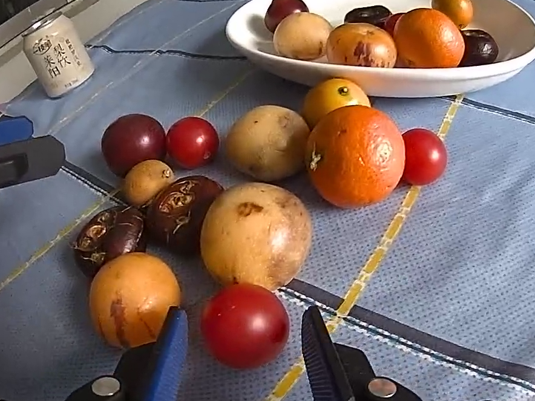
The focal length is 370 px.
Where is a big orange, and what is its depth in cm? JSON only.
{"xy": [356, 147], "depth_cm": 14.3}
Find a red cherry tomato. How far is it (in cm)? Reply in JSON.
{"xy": [426, 156], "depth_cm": 15.5}
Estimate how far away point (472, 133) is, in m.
0.18
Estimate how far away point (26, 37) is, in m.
0.32
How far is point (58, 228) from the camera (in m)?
0.21
